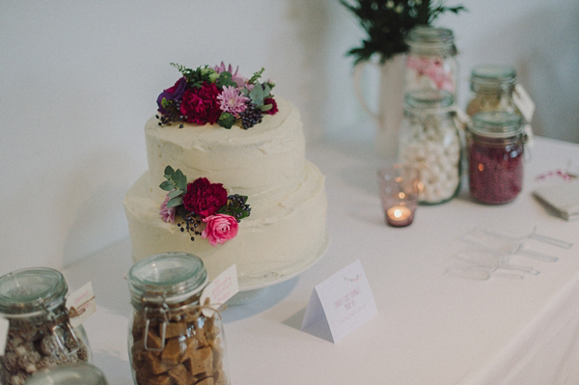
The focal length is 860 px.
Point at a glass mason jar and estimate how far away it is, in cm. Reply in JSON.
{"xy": [431, 144], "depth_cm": 155.5}
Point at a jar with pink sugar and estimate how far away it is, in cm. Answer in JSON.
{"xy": [495, 156], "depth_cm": 152.5}
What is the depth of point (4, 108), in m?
1.281
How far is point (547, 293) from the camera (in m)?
1.307
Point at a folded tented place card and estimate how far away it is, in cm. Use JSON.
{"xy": [340, 304], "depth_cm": 123.5}
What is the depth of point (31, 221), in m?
1.352
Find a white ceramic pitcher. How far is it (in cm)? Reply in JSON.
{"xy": [385, 103], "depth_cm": 178.6}
